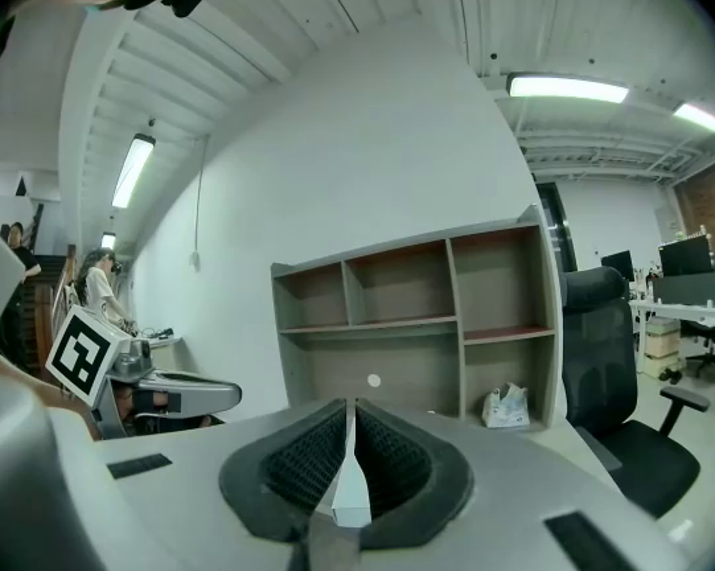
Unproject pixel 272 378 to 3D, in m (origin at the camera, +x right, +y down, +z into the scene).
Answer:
(-0.434, 0.475, 0.910)

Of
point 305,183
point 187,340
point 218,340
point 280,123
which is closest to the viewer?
point 305,183

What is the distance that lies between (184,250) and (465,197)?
6.703 ft

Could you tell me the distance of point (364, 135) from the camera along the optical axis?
0.767 m

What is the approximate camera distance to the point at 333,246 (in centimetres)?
79.7

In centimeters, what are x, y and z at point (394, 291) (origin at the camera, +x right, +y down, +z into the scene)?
(12.9, 2.0, 69.1)

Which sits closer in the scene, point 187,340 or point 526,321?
point 526,321

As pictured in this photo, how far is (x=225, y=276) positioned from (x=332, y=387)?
93.5 centimetres

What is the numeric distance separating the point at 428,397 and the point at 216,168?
79.47 inches

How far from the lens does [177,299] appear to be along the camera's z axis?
4.783ft

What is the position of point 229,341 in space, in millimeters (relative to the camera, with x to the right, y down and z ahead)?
(-796, 339, 1076)

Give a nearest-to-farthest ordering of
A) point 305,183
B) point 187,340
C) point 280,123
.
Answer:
point 305,183 < point 280,123 < point 187,340

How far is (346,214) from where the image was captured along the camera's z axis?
2.558 feet

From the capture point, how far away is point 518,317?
52.4 cm

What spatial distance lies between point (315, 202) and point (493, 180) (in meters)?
0.698

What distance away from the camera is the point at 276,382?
89.8 centimetres

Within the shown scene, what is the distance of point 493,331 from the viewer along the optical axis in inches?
20.45

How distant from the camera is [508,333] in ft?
1.490

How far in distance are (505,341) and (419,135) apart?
2.617ft

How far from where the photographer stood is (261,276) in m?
0.968

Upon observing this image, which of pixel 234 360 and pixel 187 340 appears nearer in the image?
pixel 234 360

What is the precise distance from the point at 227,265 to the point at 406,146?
3.746 feet
